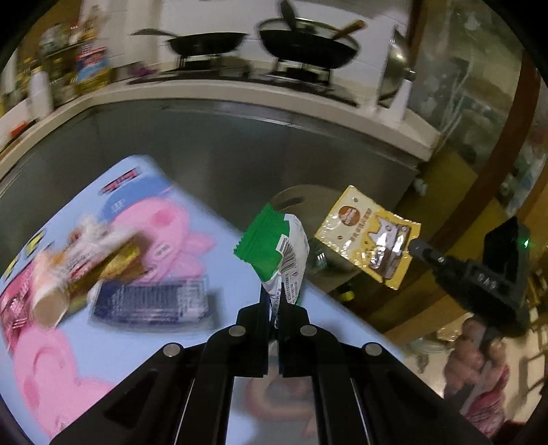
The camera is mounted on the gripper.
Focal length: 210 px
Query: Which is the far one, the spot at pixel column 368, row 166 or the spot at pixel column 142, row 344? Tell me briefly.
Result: The more distant is the spot at pixel column 368, row 166.
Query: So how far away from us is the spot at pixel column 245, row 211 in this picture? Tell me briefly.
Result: About 70.6 cm from the camera.
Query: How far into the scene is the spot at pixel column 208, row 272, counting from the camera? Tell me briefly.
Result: That's 24.2 cm.
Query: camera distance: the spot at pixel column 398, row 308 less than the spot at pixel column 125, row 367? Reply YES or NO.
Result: NO
